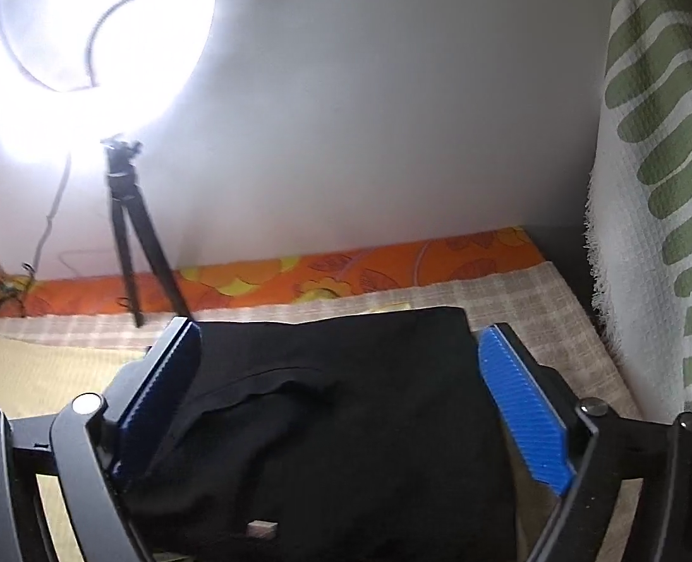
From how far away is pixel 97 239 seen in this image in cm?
43.1

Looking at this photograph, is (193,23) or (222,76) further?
(222,76)

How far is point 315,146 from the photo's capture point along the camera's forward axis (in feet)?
1.26

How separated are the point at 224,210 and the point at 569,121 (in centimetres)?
41.9

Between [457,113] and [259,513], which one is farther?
[457,113]

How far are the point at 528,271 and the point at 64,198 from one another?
0.56 metres

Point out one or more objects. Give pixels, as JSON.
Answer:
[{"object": "black garment", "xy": [335, 453]}]

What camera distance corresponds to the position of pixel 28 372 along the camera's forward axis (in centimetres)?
37.0

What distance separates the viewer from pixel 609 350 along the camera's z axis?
1.237 ft

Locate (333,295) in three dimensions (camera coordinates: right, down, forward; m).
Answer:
(-0.013, 0.016, 0.442)

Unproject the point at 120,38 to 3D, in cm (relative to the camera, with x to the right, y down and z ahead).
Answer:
(-18.3, -18.7, 23.0)

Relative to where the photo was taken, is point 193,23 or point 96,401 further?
point 193,23

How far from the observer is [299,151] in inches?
15.27

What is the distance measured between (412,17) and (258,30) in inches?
5.58

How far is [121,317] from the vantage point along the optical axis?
0.43 meters

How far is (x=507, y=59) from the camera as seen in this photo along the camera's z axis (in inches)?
12.61

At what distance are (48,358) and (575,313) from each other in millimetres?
623

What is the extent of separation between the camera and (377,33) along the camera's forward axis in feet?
0.99
